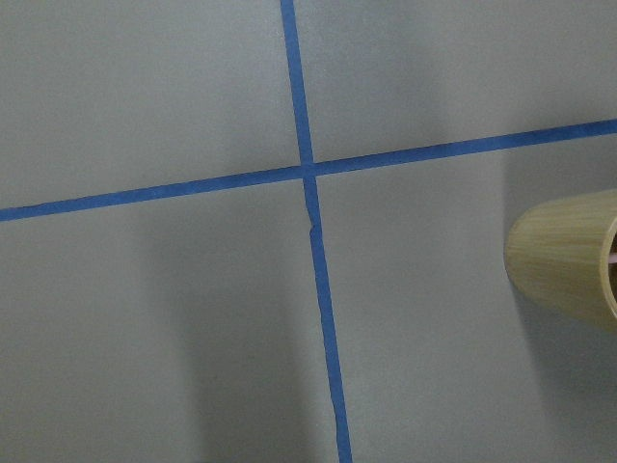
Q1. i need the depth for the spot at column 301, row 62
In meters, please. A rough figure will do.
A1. 0.34

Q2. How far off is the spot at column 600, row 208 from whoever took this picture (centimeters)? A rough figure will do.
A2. 23

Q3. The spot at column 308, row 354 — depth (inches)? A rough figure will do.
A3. 14

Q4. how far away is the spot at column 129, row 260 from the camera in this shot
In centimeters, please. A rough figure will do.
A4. 36

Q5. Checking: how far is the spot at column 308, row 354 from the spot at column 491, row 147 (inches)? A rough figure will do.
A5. 8

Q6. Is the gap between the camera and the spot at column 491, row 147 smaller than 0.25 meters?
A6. No

